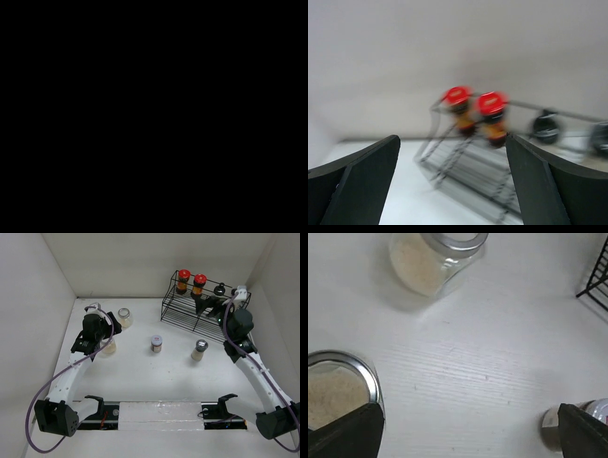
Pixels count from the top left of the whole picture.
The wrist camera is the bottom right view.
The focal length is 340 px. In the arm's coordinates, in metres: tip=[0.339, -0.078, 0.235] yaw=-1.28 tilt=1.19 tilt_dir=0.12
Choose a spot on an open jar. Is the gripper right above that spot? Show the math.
Open jar: pixel (326, 393)
Spot straight below the gripper: (392, 442)
Error right in the picture ≈ -0.067 m
Error up in the picture ≈ 0.043 m
Picture right, in the arm's axes = (cos(yaw), sin(yaw)) = (cos(-1.28), sin(-1.28)) = (0.287, -0.958)
Picture up, in the arm's axes = (-sin(yaw), cos(yaw)) = (0.958, 0.287)
Move = error right * picture right + error up * picture up = -0.067 * (0.287, -0.958) + 0.043 * (0.958, 0.287) = (0.022, 0.077) m
Target = tip + move = (0.339, -0.078) + (0.022, 0.077) = (0.361, -0.001) m
Length of the move = sqrt(0.022^2 + 0.077^2) = 0.080 m
Lined up (within 0.02 m)? 0.080 >= 0.02, so no
